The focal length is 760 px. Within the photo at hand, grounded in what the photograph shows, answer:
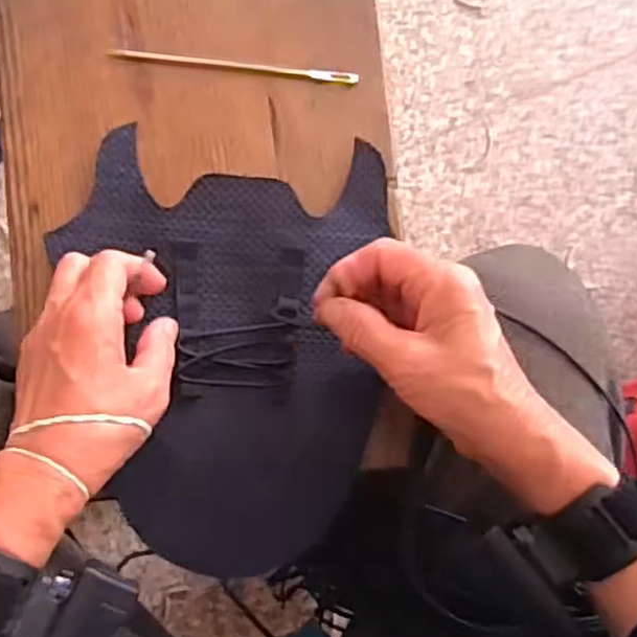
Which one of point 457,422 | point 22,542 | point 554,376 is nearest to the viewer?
point 22,542

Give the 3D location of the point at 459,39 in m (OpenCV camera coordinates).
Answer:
(0.169, -0.334, 0.952)

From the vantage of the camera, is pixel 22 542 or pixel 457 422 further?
pixel 457 422

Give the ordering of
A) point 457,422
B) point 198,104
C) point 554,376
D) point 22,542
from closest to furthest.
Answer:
point 22,542 < point 457,422 < point 554,376 < point 198,104

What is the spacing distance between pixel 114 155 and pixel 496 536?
0.300 metres

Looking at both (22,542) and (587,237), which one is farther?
(587,237)

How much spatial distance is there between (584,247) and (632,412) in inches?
14.62

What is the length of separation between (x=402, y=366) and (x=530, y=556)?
0.110 metres

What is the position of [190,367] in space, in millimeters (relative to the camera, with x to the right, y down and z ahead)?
(-73, 28, 428)

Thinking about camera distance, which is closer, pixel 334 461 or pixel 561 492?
pixel 561 492

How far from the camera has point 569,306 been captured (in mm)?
429

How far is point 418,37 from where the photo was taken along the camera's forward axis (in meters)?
0.950

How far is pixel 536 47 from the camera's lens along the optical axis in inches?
37.83

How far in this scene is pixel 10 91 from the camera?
0.451m

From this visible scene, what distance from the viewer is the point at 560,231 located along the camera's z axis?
92.2 centimetres

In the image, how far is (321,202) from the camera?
461mm

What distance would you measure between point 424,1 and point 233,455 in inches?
28.63

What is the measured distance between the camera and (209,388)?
42.6 cm

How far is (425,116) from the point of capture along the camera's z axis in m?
0.938

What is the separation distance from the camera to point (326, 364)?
429 millimetres

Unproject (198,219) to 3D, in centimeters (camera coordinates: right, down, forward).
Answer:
(-7.0, -5.7, 44.5)

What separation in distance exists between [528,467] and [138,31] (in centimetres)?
33.6

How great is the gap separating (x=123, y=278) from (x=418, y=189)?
1.921 feet
